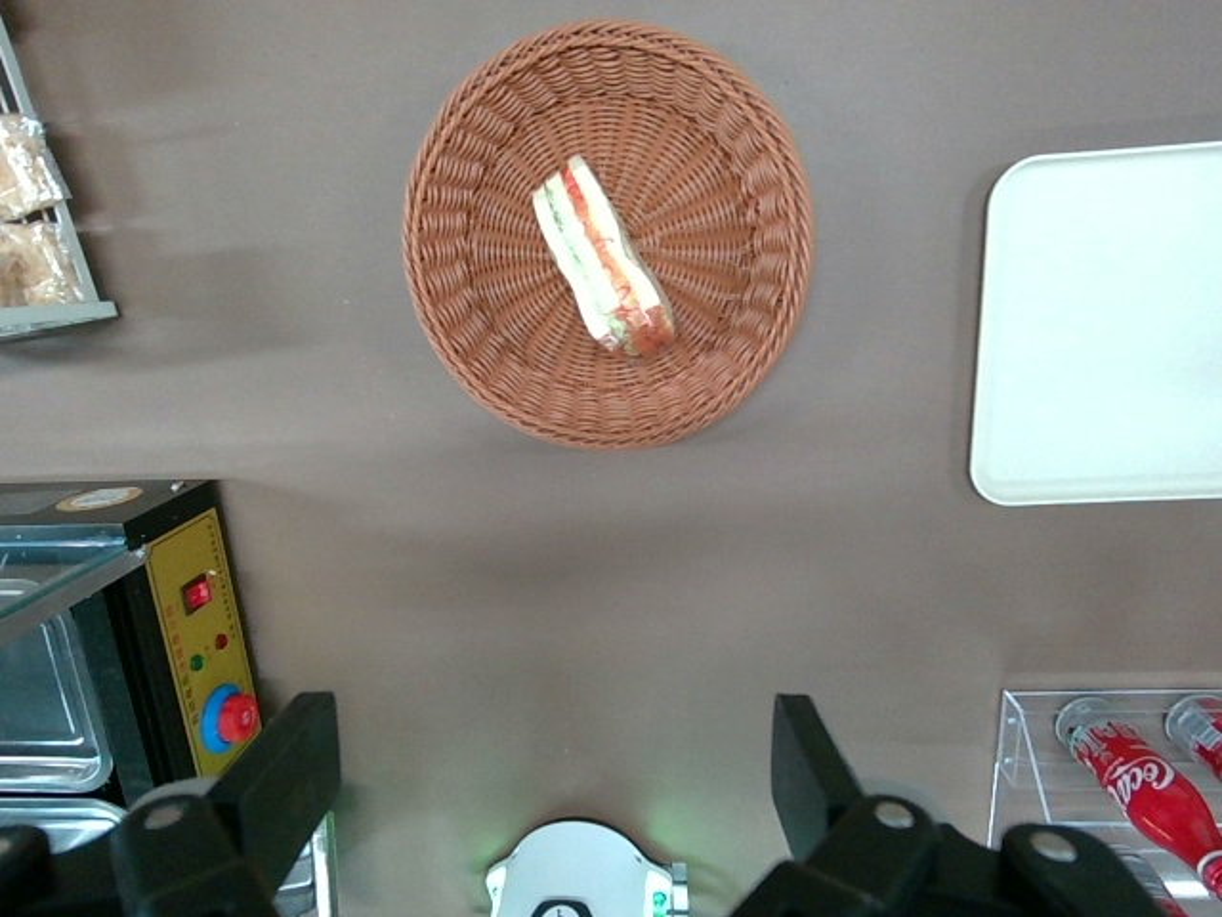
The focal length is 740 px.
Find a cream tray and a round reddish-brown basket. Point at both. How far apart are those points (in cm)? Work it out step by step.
Cream tray: at (1108, 323), depth ≈ 55.9 cm
Round reddish-brown basket: at (478, 323), depth ≈ 58.0 cm
Gap in the image plane ≈ 48.2 cm
Depth gap = 58.0 - 55.9 = 2.1 cm
Distance = √(gap in the image plane² + depth gap²) = √(48.2² + 2.1²) = 48.2 cm
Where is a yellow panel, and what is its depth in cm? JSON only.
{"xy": [193, 631], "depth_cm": 61.0}
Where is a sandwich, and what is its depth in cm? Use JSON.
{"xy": [602, 256], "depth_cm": 48.4}
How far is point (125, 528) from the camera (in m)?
0.54
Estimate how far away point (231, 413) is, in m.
0.64
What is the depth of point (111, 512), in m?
0.56
